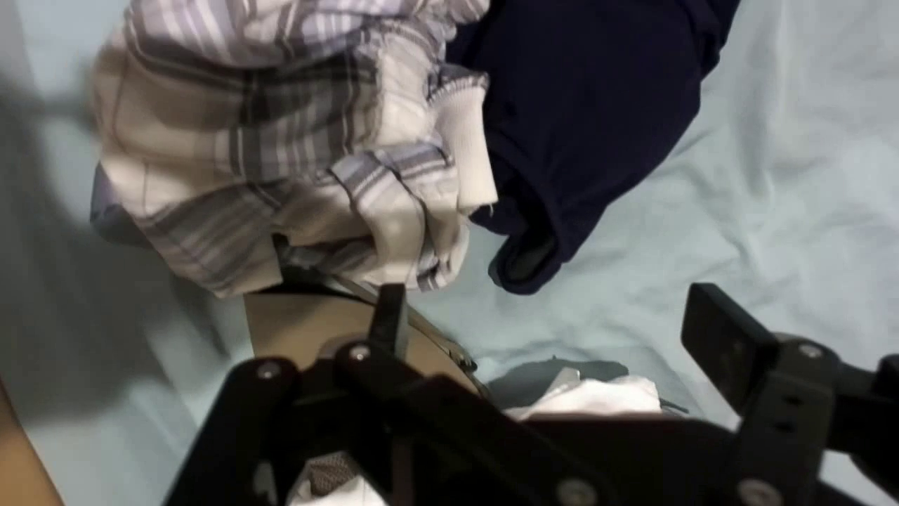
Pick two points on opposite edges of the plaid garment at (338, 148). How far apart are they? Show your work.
Physical size ~ 19.7 cm
Endpoints: (102, 148), (485, 148)
Apparent size = 485 - 102 = 383 px
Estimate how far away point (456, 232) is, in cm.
33.9
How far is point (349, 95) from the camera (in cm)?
25.2
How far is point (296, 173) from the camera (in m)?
0.248
